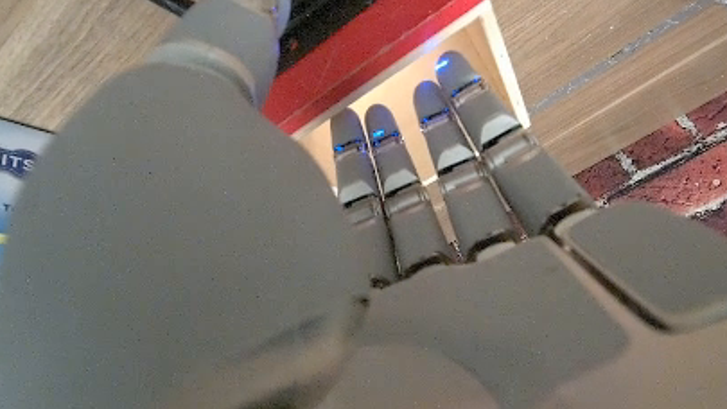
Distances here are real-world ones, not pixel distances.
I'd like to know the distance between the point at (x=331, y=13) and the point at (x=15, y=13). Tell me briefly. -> About 15.0 centimetres.
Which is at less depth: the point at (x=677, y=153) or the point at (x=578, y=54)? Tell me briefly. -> The point at (x=578, y=54) is closer.
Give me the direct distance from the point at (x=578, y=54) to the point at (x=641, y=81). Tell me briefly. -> 13.5 centimetres
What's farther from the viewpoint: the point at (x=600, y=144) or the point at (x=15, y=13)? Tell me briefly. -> The point at (x=600, y=144).
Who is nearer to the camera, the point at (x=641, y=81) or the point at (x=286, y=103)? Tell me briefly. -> Going with the point at (x=286, y=103).
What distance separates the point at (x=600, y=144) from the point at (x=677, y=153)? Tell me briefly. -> Close to 11.4 centimetres.
